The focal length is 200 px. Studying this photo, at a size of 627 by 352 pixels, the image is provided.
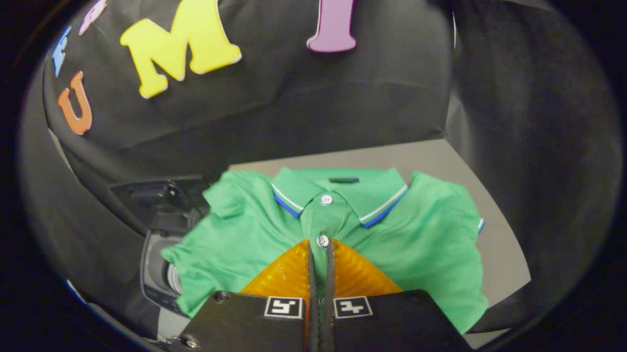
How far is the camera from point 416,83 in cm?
49.1

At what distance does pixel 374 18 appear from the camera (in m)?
0.372

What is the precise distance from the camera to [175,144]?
60.0 cm

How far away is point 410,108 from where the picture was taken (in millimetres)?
560

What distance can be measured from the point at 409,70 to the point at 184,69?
2.139 ft

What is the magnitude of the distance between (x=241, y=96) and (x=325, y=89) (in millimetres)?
250

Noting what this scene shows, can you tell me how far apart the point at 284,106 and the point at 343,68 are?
218 millimetres

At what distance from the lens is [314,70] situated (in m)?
0.499

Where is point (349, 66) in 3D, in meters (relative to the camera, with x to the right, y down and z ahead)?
(0.102, -0.359, 0.499)

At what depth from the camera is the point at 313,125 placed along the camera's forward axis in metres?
0.641

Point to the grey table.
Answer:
(502, 247)

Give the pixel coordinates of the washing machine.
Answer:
(156, 276)

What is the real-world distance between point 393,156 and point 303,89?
15.49 inches

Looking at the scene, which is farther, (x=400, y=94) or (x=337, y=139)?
(x=337, y=139)

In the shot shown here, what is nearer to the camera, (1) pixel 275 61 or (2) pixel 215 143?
(1) pixel 275 61

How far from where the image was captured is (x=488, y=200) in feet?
0.596

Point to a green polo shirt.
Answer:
(419, 234)

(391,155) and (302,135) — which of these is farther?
(302,135)

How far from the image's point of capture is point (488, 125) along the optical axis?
15.56 inches

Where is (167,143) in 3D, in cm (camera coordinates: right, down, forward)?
(-52.8, -12.2, 58.9)
